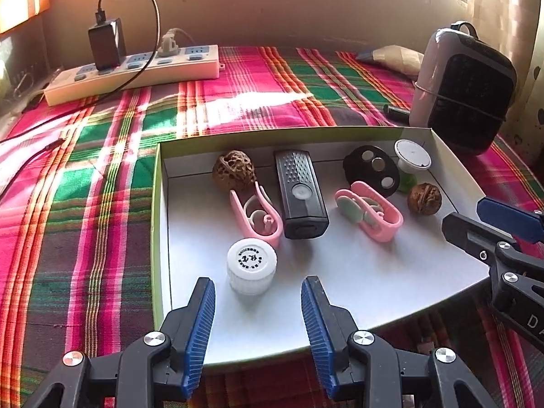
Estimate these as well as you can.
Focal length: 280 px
If I tell someone to run a cable straight from the camera to one object, which needs less cable, the white bottle cap at (250, 258) or the white power strip? Answer: The white bottle cap.
If someone said the white power strip is farther from the camera than the white bottle cap at (250, 258), would they be right or wrong? Answer: Right.
